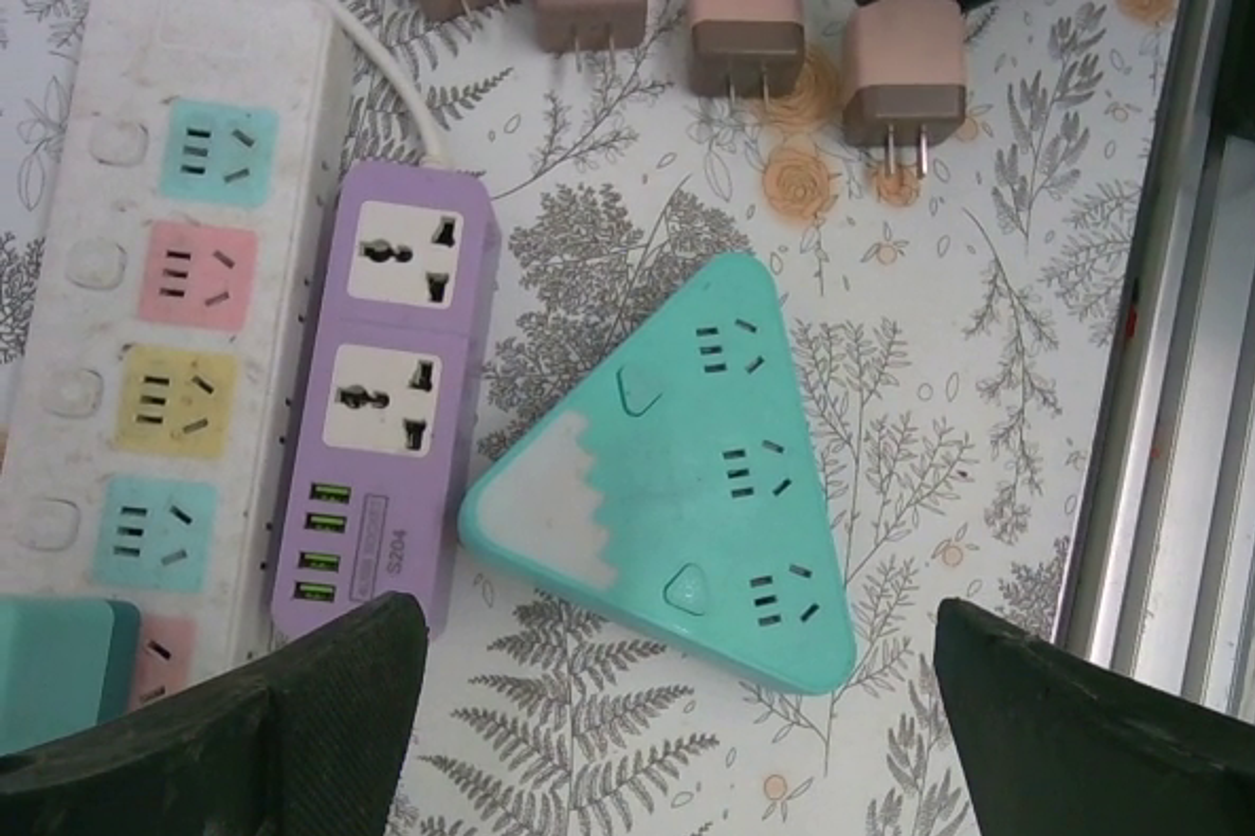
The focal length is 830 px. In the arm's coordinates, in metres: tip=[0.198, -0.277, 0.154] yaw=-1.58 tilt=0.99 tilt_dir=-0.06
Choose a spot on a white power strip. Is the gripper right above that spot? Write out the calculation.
White power strip: at (180, 318)
Where the gripper would land: (652, 612)
Offset right in the image ≈ -0.152 m
Offset up in the image ≈ 0.094 m
Image right, in the arm's axes = (cos(yaw), sin(yaw)) = (cos(-1.58), sin(-1.58)) = (-0.009, -1.000)
Image up, in the arm's axes = (-sin(yaw), cos(yaw)) = (1.000, -0.009)
Move = offset right * image right + offset up * image up = -0.152 * (-0.009, -1.000) + 0.094 * (1.000, -0.009) = (0.095, 0.151) m
Goal = tip + move = (0.198, -0.277) + (0.095, 0.151) = (0.293, -0.126) m
Distance to move = sqrt(0.095^2 + 0.151^2) = 0.178 m
Lined up (within 0.02 m)? 0.178 >= 0.02, so no
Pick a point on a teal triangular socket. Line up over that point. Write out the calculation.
Teal triangular socket: at (699, 477)
Where the gripper would land: (652, 612)
Offset right in the image ≈ 0.015 m
Offset up in the image ≈ 0.043 m
Image right, in the arm's axes = (cos(yaw), sin(yaw)) = (cos(-1.58), sin(-1.58)) = (-0.009, -1.000)
Image up, in the arm's axes = (-sin(yaw), cos(yaw)) = (1.000, -0.009)
Move = offset right * image right + offset up * image up = 0.015 * (-0.009, -1.000) + 0.043 * (1.000, -0.009) = (0.043, -0.015) m
Goal = tip + move = (0.198, -0.277) + (0.043, -0.015) = (0.241, -0.292) m
Distance to move = sqrt(0.043^2 + (-0.015)^2) = 0.046 m
Lined up already (within 0.02 m)? 0.046 >= 0.02, so no
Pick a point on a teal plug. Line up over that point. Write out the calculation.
Teal plug: at (62, 667)
Where the gripper would land: (652, 612)
Offset right in the image ≈ -0.159 m
Offset up in the image ≈ -0.014 m
Image right, in the arm's axes = (cos(yaw), sin(yaw)) = (cos(-1.58), sin(-1.58)) = (-0.009, -1.000)
Image up, in the arm's axes = (-sin(yaw), cos(yaw)) = (1.000, -0.009)
Move = offset right * image right + offset up * image up = -0.159 * (-0.009, -1.000) + (-0.014) * (1.000, -0.009) = (-0.013, 0.159) m
Goal = tip + move = (0.198, -0.277) + (-0.013, 0.159) = (0.185, -0.118) m
Distance to move = sqrt((-0.013)^2 + 0.159^2) = 0.160 m
Lined up already (within 0.02 m)? 0.160 >= 0.02, so no
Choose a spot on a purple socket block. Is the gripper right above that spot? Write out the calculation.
Purple socket block: at (392, 405)
Where the gripper would land: (652, 612)
Offset right in the image ≈ -0.084 m
Offset up in the image ≈ 0.066 m
Image right, in the arm's axes = (cos(yaw), sin(yaw)) = (cos(-1.58), sin(-1.58)) = (-0.009, -1.000)
Image up, in the arm's axes = (-sin(yaw), cos(yaw)) = (1.000, -0.009)
Move = offset right * image right + offset up * image up = -0.084 * (-0.009, -1.000) + 0.066 * (1.000, -0.009) = (0.067, 0.083) m
Goal = tip + move = (0.198, -0.277) + (0.067, 0.083) = (0.265, -0.194) m
Distance to move = sqrt(0.067^2 + 0.083^2) = 0.107 m
Lined up (within 0.02 m)? 0.107 >= 0.02, so no
